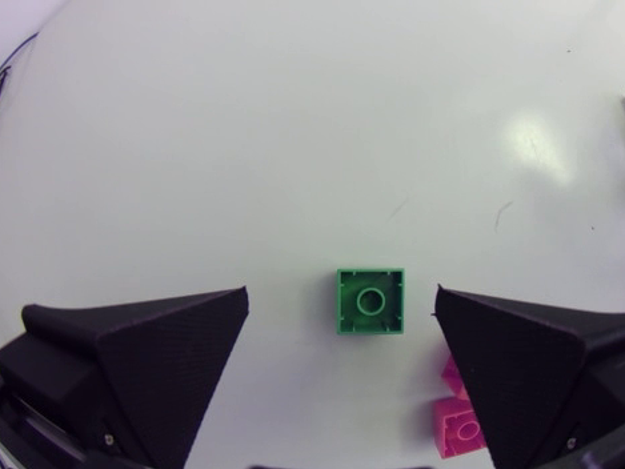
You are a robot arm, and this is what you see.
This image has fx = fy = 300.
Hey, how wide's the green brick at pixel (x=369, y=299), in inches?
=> 1.2 in or so.
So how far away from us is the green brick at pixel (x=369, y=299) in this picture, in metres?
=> The depth is 0.141 m.
